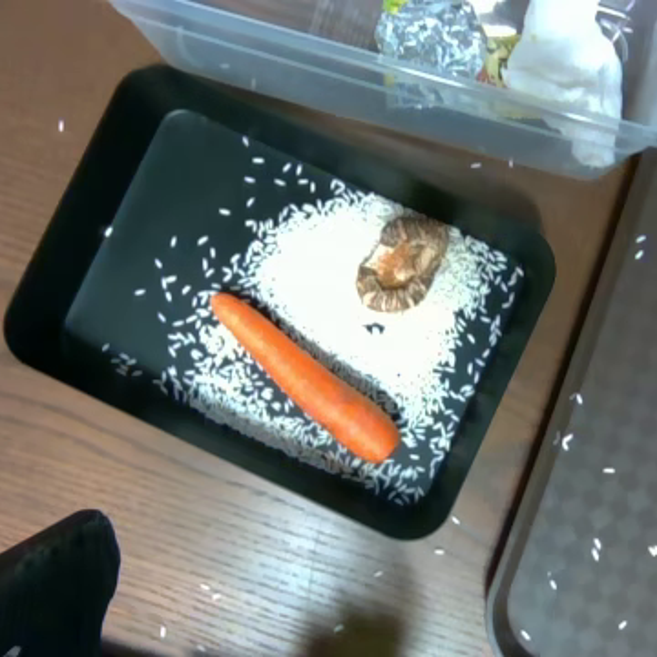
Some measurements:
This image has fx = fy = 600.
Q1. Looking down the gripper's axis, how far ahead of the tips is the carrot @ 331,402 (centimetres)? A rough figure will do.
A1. approx. 21 centimetres

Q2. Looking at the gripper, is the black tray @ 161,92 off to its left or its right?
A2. left

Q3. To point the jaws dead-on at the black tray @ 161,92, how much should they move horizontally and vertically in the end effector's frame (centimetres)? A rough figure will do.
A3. left: 15 centimetres, then up: 4 centimetres

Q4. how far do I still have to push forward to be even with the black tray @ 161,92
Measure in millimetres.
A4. approx. 318 millimetres

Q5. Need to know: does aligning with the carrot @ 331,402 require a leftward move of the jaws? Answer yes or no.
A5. yes

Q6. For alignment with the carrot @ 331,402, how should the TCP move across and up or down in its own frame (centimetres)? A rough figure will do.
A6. left: 4 centimetres, then down: 11 centimetres

